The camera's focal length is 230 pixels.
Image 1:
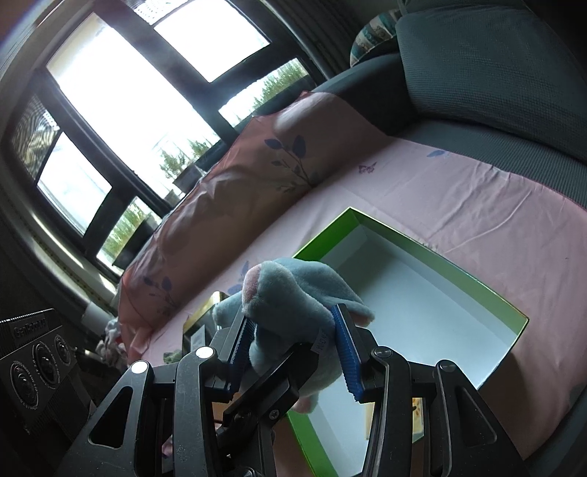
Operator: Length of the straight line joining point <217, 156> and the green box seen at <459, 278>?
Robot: roughly 1.326 m
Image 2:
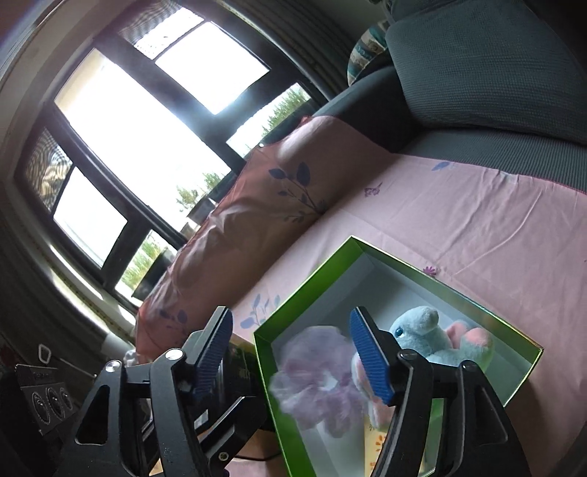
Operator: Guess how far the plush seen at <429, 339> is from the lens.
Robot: roughly 0.145 m
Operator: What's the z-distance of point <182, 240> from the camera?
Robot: roughly 1.248 m
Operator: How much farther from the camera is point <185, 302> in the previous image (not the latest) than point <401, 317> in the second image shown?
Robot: 0.472 m
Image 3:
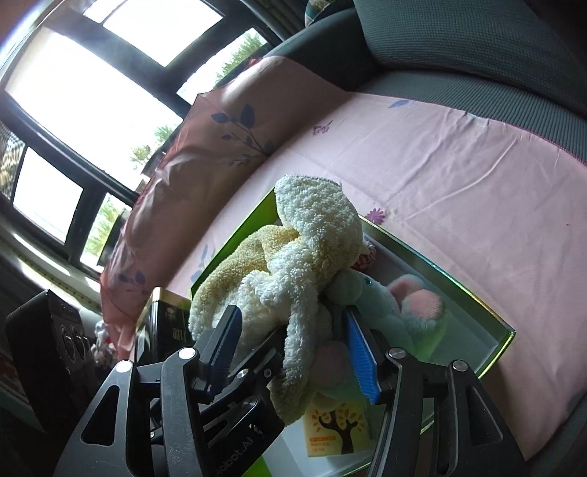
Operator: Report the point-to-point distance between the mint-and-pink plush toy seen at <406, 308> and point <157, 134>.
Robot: roughly 1.400 m
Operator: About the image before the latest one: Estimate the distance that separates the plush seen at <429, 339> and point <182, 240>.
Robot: roughly 1.348 m
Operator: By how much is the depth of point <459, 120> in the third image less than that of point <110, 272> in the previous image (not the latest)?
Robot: 0.947 m
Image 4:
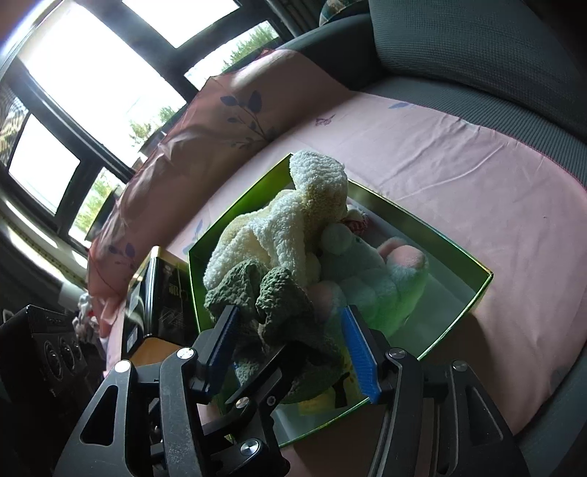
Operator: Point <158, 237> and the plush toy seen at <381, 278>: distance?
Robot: roughly 0.639 m
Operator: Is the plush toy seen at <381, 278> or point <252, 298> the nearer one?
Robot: point <252, 298>
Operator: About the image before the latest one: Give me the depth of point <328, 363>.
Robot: roughly 0.110 m
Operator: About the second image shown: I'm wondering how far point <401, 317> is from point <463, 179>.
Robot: roughly 0.309 m
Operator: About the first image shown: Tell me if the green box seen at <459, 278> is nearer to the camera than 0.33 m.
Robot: yes
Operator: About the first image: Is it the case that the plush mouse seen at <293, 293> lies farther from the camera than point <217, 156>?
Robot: no
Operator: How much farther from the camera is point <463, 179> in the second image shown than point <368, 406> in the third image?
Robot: 0.171 m
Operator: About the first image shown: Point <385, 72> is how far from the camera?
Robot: roughly 0.495 m
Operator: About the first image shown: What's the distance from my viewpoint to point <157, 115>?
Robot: roughly 0.944 m
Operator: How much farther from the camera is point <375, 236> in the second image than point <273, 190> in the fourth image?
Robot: 0.076 m
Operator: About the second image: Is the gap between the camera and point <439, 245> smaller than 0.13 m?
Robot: no
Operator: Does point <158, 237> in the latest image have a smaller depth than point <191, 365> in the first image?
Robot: no
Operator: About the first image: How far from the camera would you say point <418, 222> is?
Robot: roughly 0.311 m
